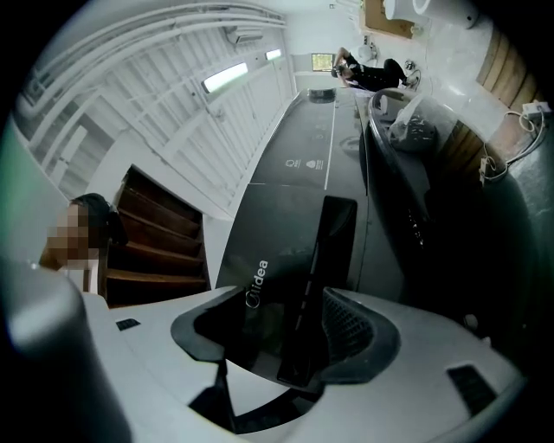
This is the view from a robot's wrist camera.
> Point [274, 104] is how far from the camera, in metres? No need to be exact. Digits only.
3.54
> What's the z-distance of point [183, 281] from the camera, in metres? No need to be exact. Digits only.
1.20
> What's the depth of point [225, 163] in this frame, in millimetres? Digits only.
2388
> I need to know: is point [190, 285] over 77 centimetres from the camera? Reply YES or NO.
YES
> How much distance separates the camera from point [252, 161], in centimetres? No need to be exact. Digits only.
327
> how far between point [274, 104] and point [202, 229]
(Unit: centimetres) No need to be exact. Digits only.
453
